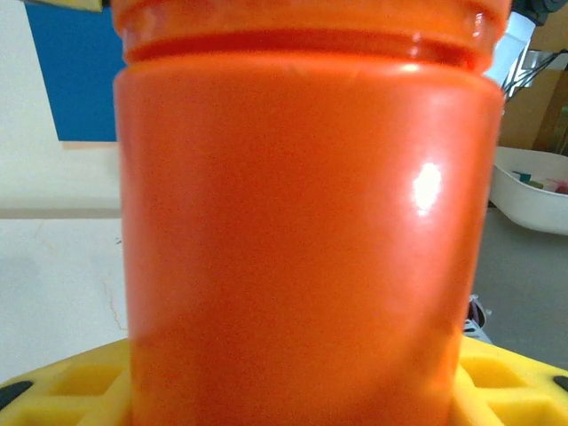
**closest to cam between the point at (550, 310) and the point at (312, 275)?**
point at (312, 275)

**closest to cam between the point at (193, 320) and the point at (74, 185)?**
point at (193, 320)

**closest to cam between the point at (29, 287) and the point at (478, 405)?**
point at (478, 405)

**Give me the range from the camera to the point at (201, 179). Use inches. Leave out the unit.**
1.8

